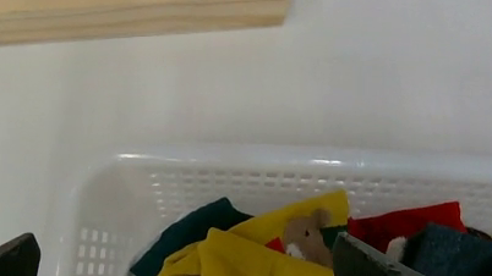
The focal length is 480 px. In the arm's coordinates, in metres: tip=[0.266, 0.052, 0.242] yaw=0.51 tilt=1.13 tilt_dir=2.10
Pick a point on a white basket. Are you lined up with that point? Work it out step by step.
White basket: pixel (126, 197)
Spot straight below the gripper: (198, 268)
Offset right in the picture: about -0.047 m
Offset up in the picture: about 0.048 m
Picture right, in the arm's axes = (cos(yaw), sin(yaw)) = (cos(0.51), sin(0.51)) = (0.873, 0.488)
Picture up, in the arm's axes = (-sin(yaw), cos(yaw)) = (-0.488, 0.873)
Move = offset right * picture right + offset up * picture up = -0.047 * (0.873, 0.488) + 0.048 * (-0.488, 0.873) = (-0.064, 0.019) m
New position = tip + move = (0.266, 0.052) + (-0.064, 0.019) = (0.202, 0.071) m
Length of the move = sqrt((-0.064)^2 + 0.019^2) = 0.067 m
Lined up (within 0.02 m)? 0.067 >= 0.02, so no
